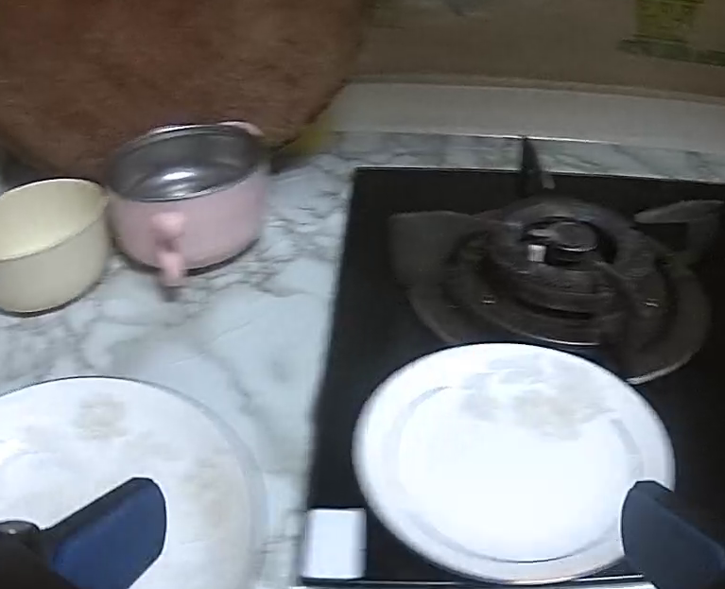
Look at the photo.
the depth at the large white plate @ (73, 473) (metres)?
0.344 m
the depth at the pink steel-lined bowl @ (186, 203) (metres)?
0.455 m
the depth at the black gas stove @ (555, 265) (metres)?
0.450 m
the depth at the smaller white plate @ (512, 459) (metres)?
0.349 m
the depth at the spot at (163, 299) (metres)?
0.490 m
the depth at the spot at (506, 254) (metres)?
0.444 m
